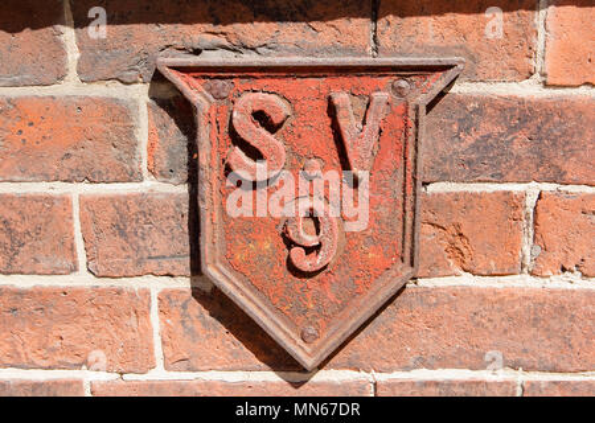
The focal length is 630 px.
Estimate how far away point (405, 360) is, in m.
0.494
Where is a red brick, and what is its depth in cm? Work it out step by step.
Position in the image: (229, 389)
Edge pixels: (91, 389), (369, 389)
Span in the image = 369 - 91 = 278 px
Actual span: about 22.0 cm
Depth = focal length * actual span / span in the image = 630 * 22.0 / 278 = 49.9 cm
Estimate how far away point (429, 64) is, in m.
0.440
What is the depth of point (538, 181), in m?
0.466
